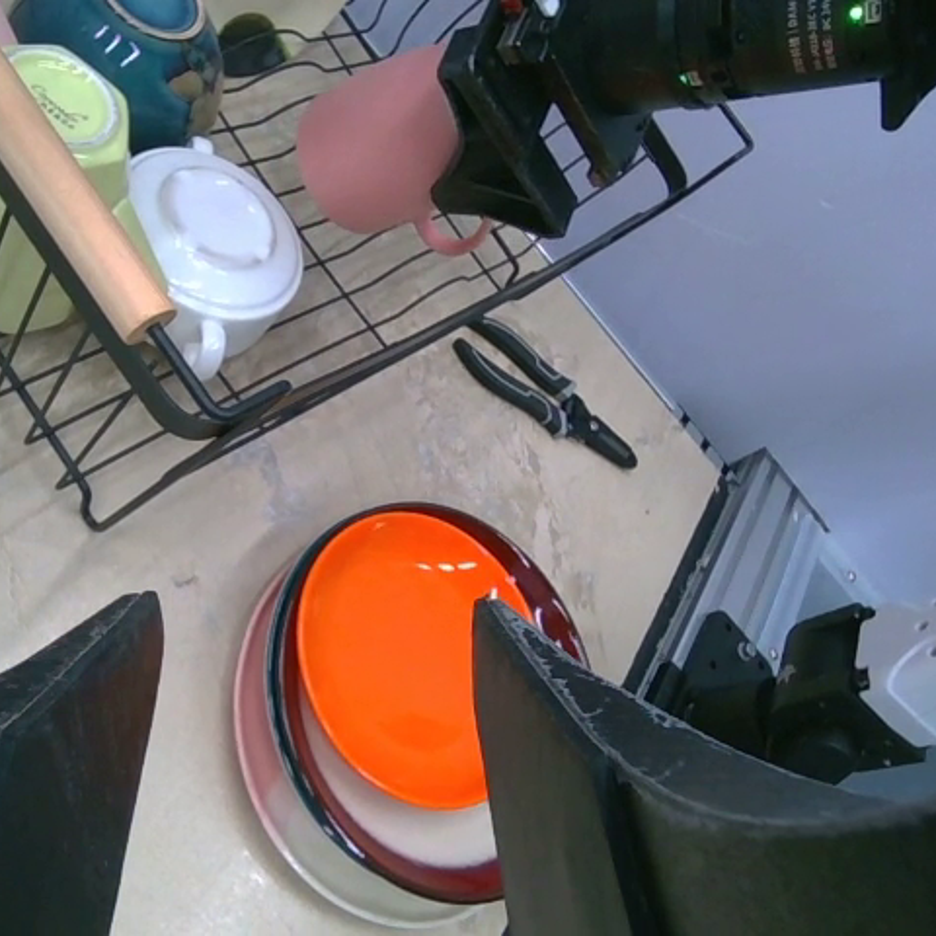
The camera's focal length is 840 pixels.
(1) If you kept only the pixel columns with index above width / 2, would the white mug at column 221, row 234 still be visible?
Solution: no
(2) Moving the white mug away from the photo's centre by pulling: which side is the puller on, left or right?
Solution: left
